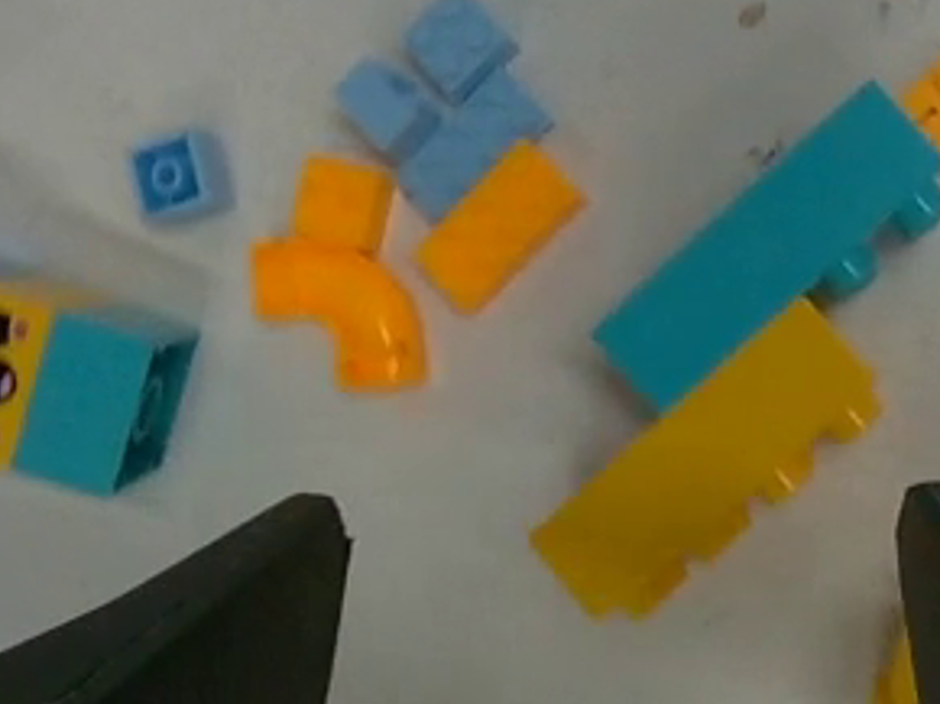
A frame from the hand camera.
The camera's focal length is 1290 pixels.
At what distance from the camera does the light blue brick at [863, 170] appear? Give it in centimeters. Depth: 20.9 centimeters.
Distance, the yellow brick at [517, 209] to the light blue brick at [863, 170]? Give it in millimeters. Close to 70 millimeters.
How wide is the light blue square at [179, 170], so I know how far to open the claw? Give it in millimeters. That'd be about 19 millimeters.
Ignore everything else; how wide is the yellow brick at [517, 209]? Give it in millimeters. 16 millimeters or so.
